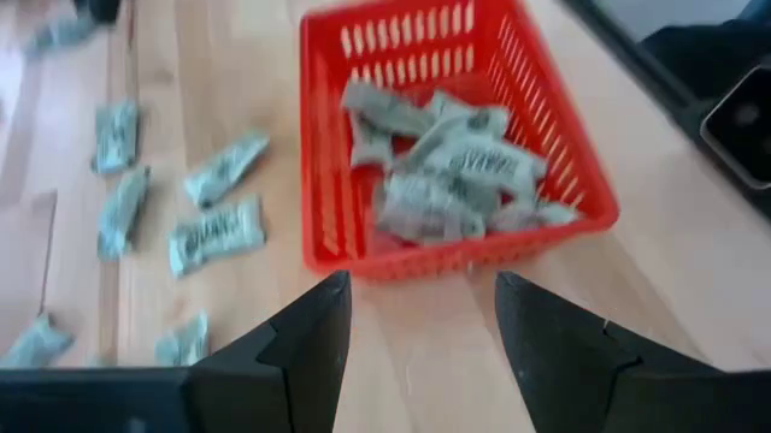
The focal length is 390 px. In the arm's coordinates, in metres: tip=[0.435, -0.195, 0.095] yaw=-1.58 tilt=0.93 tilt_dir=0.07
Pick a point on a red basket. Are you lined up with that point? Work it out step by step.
Red basket: pixel (416, 46)
Spot straight below the gripper: (431, 356)
Gap right in the picture ≈ 0.002 m
Gap up in the picture ≈ 0.163 m
Picture right, in the arm's axes = (cos(yaw), sin(yaw)) = (cos(-1.58), sin(-1.58)) = (-0.009, -1.000)
Picture up, in the arm's axes = (-sin(yaw), cos(yaw)) = (1.000, -0.009)
Move = gap right × picture right + gap up × picture up = 0.002 × (-0.009, -1.000) + 0.163 × (1.000, -0.009) = (0.163, -0.003) m
Target = tip + move = (0.435, -0.195) + (0.163, -0.003) = (0.598, -0.198) m
Distance to move = √(0.163² + (-0.003)²) = 0.163 m
Lined up (within 0.02 m)? 0.163 ≥ 0.02, so no
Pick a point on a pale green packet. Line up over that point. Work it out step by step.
Pale green packet: pixel (210, 184)
Spot straight below the gripper: (431, 356)
Gap right in the picture ≈ -0.122 m
Gap up in the picture ≈ 0.097 m
Picture right, in the arm's axes = (cos(yaw), sin(yaw)) = (cos(-1.58), sin(-1.58)) = (-0.009, -1.000)
Picture up, in the arm's axes = (-sin(yaw), cos(yaw)) = (1.000, -0.009)
Move = gap right × picture right + gap up × picture up = -0.122 × (-0.009, -1.000) + 0.097 × (1.000, -0.009) = (0.098, 0.121) m
Target = tip + move = (0.435, -0.195) + (0.098, 0.121) = (0.533, -0.074) m
Distance to move = √(0.098² + 0.121²) = 0.156 m
Lined up already (within 0.02 m)? 0.156 ≥ 0.02, so no
